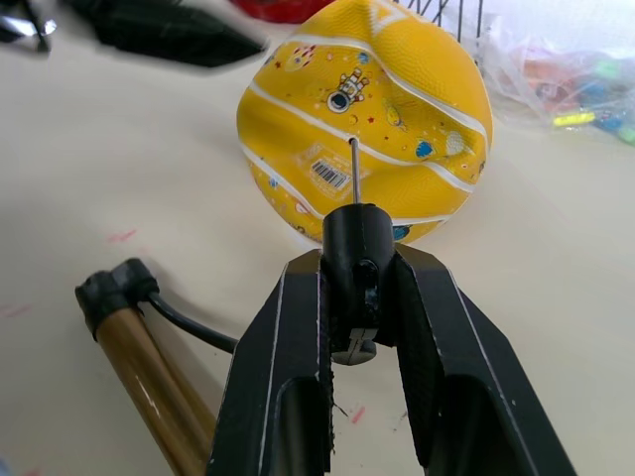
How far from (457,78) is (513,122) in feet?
0.931

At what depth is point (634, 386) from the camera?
0.774ft

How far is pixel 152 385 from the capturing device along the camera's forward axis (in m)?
0.207

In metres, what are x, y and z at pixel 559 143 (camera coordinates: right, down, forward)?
(0.272, -0.103, 0.432)

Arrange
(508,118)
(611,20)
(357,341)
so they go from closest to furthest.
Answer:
(357,341)
(508,118)
(611,20)

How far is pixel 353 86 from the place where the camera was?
0.270 meters

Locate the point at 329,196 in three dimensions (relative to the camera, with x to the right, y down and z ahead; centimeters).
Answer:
(0.8, -2.6, 26.6)

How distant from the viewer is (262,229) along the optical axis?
32.1cm

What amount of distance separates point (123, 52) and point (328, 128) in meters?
0.139

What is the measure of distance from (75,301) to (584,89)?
0.578 m

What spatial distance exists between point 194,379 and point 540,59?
1.854 feet

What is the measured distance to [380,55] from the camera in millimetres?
242

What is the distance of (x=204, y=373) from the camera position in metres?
0.232

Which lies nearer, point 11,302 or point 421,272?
point 421,272

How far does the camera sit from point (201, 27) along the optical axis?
0.167 m

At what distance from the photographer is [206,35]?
0.552 feet

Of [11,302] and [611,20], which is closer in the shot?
[11,302]

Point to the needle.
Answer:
(354,172)
